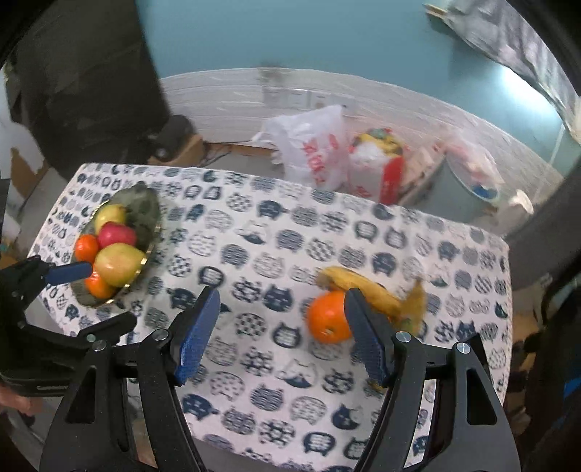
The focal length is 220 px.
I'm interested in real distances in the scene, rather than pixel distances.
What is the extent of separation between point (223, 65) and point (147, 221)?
0.661 m

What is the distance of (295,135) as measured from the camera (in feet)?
2.181

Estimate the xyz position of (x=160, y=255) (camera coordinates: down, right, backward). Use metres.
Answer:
(0.032, -0.189, -0.315)

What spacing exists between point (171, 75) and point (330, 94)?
0.677 meters

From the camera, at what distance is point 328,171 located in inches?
29.53

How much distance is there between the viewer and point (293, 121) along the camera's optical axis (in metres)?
0.673

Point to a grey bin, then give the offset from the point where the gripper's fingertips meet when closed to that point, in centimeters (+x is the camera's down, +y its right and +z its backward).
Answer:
[468,182], offset (-19.8, 57.0, -36.0)

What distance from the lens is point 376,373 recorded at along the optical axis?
0.216 ft

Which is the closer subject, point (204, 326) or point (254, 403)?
point (204, 326)

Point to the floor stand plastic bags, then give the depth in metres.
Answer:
[312,145], 0.680 metres

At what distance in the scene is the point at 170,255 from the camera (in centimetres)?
30.8

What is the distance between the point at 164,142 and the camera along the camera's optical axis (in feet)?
2.564

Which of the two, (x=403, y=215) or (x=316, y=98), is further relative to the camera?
(x=316, y=98)

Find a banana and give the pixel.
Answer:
[366,289]

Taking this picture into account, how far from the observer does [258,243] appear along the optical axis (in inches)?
12.93

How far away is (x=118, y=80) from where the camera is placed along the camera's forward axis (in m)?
0.523

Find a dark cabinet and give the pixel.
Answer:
(83, 84)

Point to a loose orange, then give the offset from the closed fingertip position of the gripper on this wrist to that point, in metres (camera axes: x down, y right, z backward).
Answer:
[326,318], offset (0.054, 0.049, -0.101)

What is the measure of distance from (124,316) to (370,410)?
28.6 cm

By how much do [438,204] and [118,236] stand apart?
895 mm

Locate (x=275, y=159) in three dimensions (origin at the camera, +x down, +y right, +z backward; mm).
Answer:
(-284, -21, -809)

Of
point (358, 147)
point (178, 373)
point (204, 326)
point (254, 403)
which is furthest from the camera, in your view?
point (358, 147)

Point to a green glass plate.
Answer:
[143,209]
